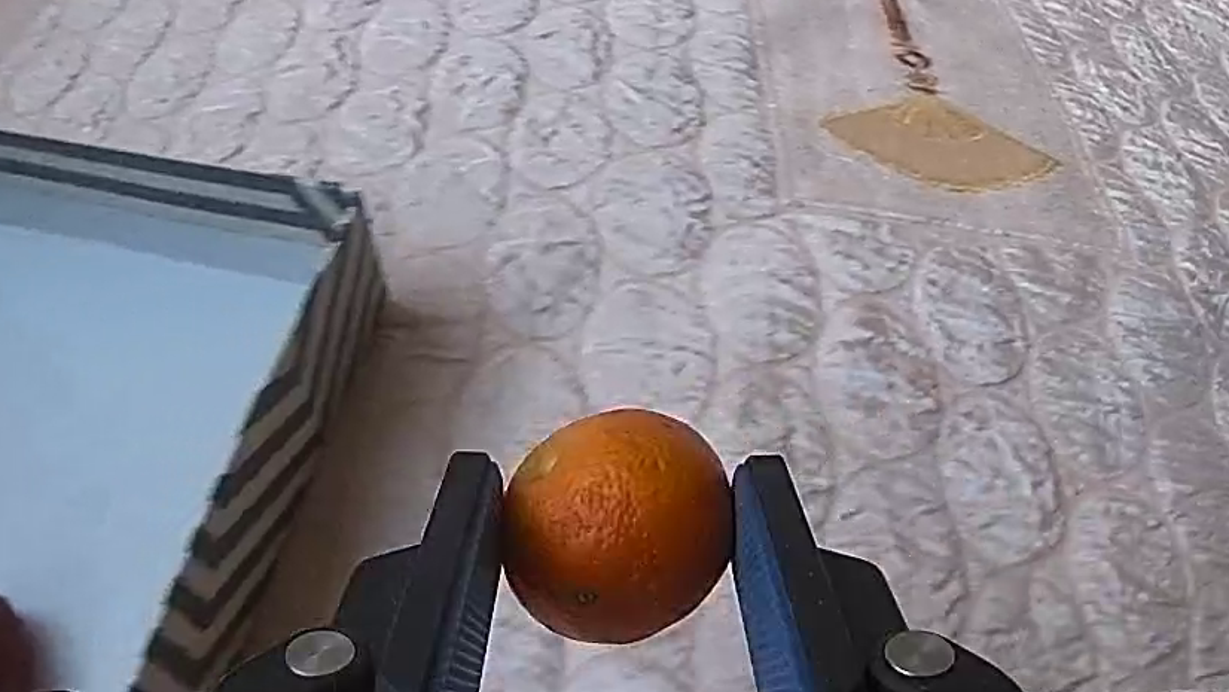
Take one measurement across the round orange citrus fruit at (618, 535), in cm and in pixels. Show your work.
Actual size ≈ 3.2 cm
Edges: (618, 409), (618, 645)
Size in the image = 645 - 409 = 236 px
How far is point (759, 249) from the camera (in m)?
0.24
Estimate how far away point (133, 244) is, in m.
0.23
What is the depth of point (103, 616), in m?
0.16
